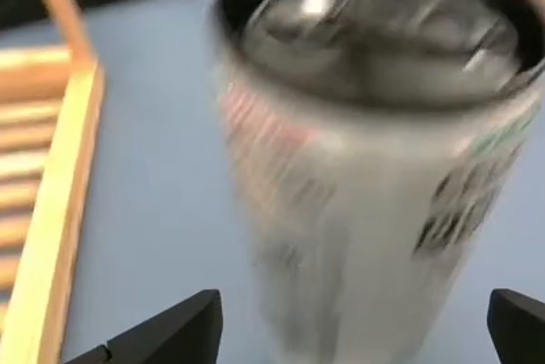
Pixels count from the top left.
How much do the fingers need to go left or right to get in line with the silver Diet Coke can in mm? Format: JSON Use signs: + is right. -> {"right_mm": -6}
Can you tell how far the silver Diet Coke can is from the camera in mm? Format: JSON -> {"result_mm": 62}
In the gripper's own coordinates, how far up or down is the silver Diet Coke can from its approach axis in mm? Format: JSON Count up as positive. -> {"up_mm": 40}
